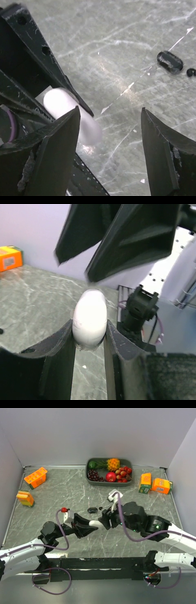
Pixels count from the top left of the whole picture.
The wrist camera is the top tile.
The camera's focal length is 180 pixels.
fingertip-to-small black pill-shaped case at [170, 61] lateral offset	right by 129 mm
